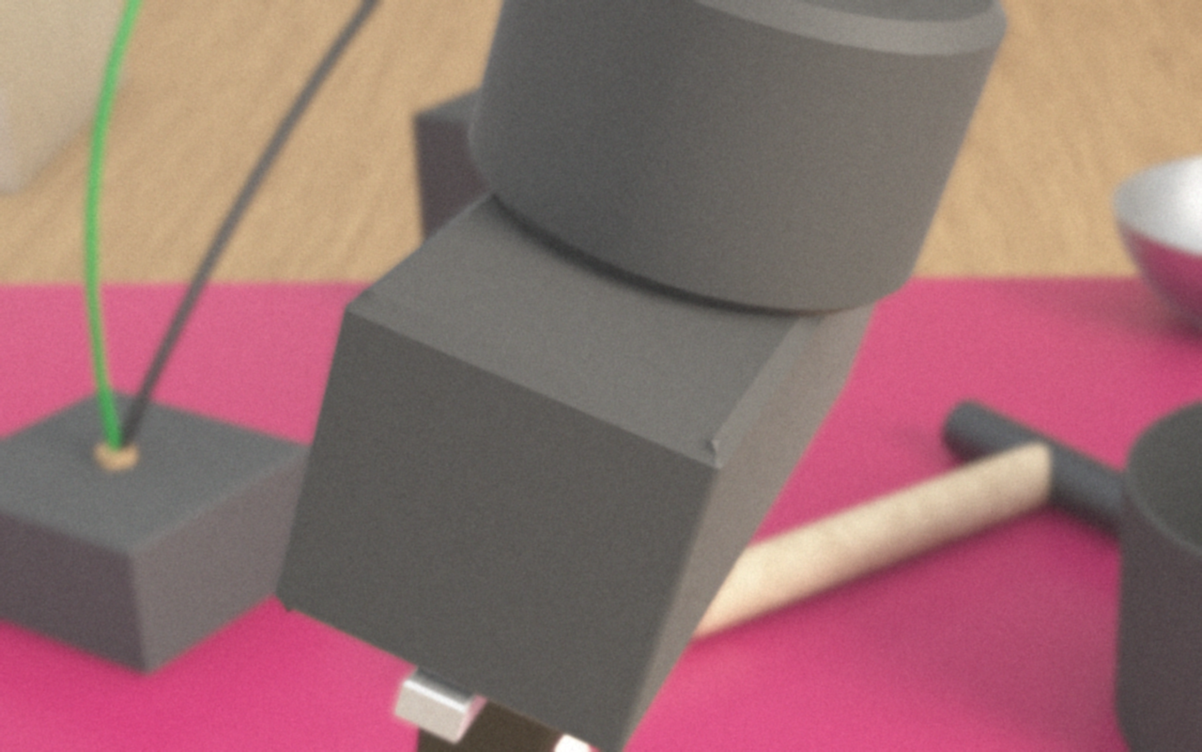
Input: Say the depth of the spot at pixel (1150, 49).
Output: Approx. 411.7 centimetres
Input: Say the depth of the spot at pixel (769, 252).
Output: Approx. 27.1 centimetres
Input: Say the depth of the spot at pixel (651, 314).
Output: Approx. 27.2 centimetres
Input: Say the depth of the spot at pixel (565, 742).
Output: Approx. 35.3 centimetres
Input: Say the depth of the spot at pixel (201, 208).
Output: Approx. 346.1 centimetres
